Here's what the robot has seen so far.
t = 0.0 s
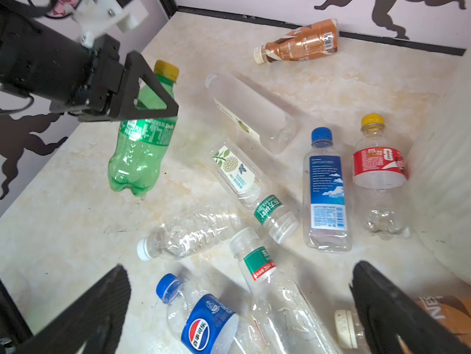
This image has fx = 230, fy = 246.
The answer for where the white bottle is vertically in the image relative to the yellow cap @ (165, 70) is down.
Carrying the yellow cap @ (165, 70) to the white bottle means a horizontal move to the right in the frame.
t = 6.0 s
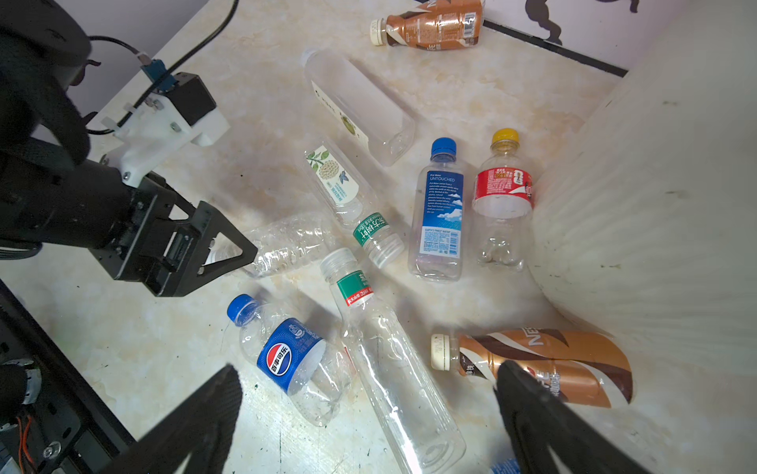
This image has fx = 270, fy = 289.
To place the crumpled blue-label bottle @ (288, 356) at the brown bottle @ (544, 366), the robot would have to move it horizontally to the right in the image.
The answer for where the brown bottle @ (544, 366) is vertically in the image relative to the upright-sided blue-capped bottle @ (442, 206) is down.
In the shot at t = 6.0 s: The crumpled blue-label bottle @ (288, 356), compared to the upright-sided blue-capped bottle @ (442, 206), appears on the left side in the image.
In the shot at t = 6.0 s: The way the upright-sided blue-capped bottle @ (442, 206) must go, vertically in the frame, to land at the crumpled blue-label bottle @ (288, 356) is down.
